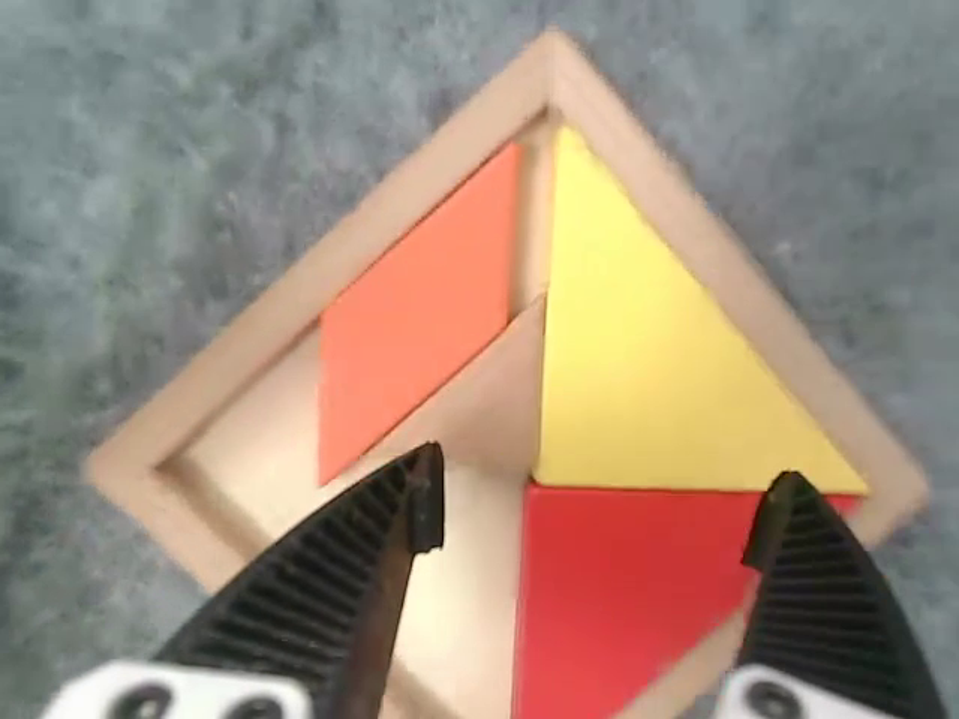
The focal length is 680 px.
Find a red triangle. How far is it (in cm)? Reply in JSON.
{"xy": [630, 601], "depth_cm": 13.9}
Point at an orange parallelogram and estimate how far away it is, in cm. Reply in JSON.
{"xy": [412, 331], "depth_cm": 13.5}
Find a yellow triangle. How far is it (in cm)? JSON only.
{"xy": [645, 361], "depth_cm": 13.5}
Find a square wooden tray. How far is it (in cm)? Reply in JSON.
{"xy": [271, 361], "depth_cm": 13.7}
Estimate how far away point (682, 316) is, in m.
0.14
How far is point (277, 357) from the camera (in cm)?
13.7
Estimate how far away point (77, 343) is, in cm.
13.6
